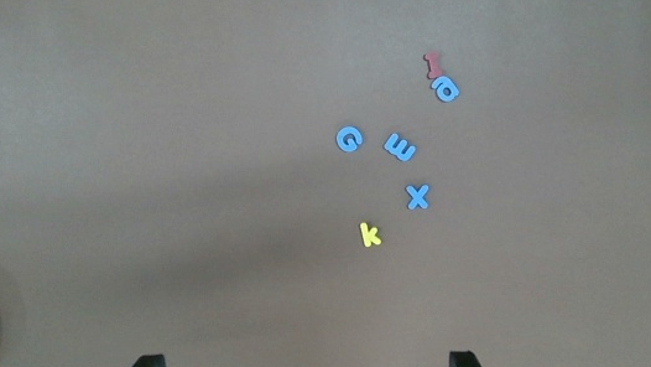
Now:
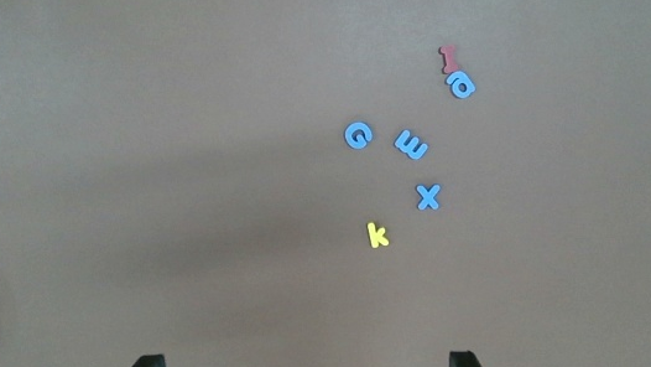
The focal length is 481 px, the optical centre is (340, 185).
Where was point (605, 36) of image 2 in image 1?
[582, 40]
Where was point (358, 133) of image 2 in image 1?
[348, 137]
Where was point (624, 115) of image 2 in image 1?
[603, 115]
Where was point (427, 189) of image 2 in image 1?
[416, 189]
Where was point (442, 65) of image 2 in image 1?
[427, 70]
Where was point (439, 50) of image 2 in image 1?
[424, 56]
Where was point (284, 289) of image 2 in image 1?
[281, 289]
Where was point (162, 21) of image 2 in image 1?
[162, 35]
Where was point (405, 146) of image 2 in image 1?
[394, 149]
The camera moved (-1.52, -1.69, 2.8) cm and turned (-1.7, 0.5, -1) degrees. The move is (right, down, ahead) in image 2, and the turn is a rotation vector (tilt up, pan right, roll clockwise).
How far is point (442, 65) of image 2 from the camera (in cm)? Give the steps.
In image 1: (427, 70)
Lens distortion: small
With the camera's turn undone = (427, 70) rotated by (1.7, -0.5, 1) degrees = (425, 57)
Disparity in x = 425 - 442 = -17 px
Pixels from centre = 425 - 340 = 85 px
Depth = (focal length * move right - pixels from centre * move ahead) / disparity = (481 * (-1.52) - 85 * 2.8) / (-17) = (-731.12 - 238) / (-17) = -969.12 / (-17) = 57.0 cm
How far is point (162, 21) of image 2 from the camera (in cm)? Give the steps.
In image 1: (162, 35)
Lens distortion: small
With the camera's turn undone = (162, 35) rotated by (1.7, -0.5, 1) degrees = (158, 15)
Disparity in y = 15 - 21 = -6 px, too small to triangulate
Depth: about 56.3 cm
